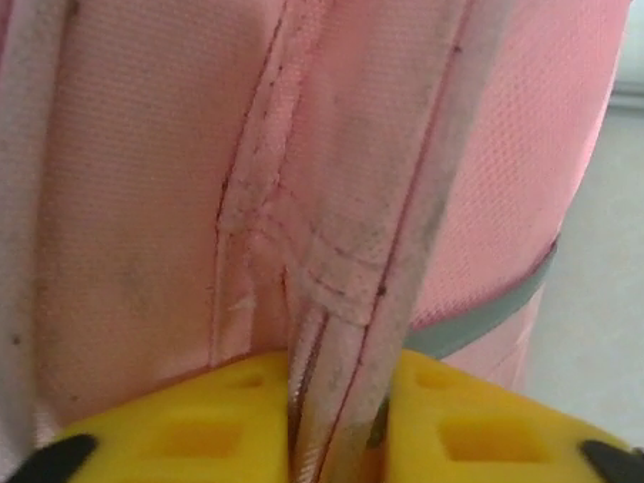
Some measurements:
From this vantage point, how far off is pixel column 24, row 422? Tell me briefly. From the lens, pixel column 24, row 422 is about 0.09 meters away.
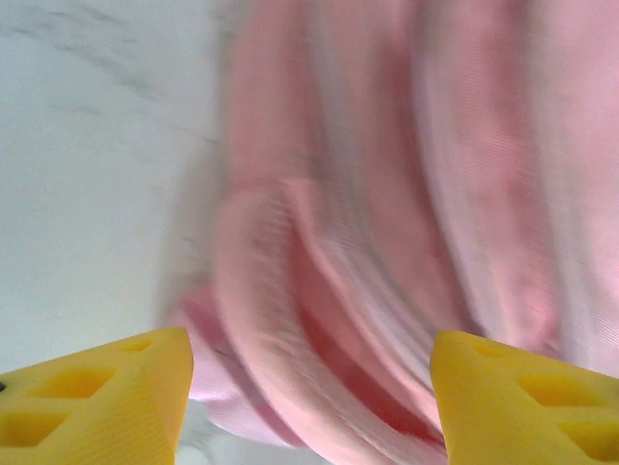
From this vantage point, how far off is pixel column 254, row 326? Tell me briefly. From the lens, pixel column 254, row 326 is about 0.11 meters away.
